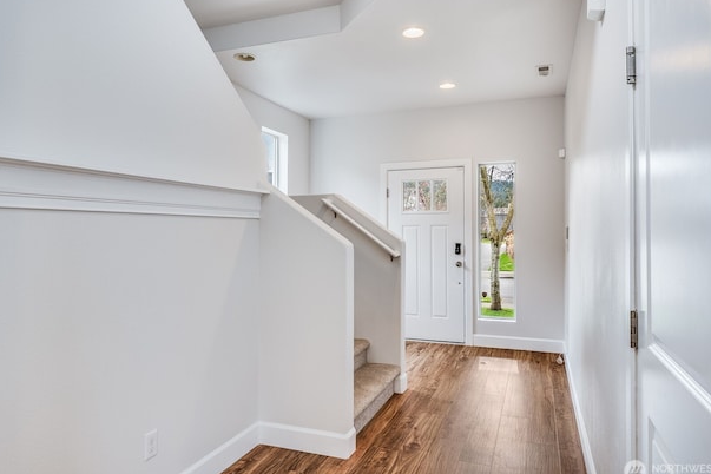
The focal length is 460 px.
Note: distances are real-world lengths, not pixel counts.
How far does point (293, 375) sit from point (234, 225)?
867 millimetres

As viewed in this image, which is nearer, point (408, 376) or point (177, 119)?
point (177, 119)

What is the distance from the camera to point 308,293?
2.47 m

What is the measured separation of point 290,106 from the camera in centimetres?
496

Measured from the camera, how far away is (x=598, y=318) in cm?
197

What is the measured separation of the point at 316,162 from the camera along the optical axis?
553 centimetres

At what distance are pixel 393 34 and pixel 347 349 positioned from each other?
6.87ft

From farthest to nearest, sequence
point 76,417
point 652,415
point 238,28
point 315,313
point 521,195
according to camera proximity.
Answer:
point 521,195, point 238,28, point 315,313, point 76,417, point 652,415

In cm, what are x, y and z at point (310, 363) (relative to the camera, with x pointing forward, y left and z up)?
(245, 24, -68)

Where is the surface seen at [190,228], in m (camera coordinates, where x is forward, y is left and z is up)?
(2.08, 0.75, 0.04)

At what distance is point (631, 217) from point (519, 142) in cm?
365

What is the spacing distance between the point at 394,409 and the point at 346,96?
294cm

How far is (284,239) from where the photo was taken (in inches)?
99.9

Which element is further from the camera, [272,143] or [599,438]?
[272,143]

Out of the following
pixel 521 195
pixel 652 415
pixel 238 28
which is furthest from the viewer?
pixel 521 195

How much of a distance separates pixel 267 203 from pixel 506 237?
3.09 metres

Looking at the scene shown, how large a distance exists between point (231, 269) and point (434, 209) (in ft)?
10.2

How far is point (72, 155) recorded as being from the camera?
151cm

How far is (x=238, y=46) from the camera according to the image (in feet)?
10.8

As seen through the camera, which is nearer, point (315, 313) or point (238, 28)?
point (315, 313)

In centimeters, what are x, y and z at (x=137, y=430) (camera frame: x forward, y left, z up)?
(180, 85, -76)

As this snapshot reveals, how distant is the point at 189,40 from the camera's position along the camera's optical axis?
80.7 inches

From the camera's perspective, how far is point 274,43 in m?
3.21
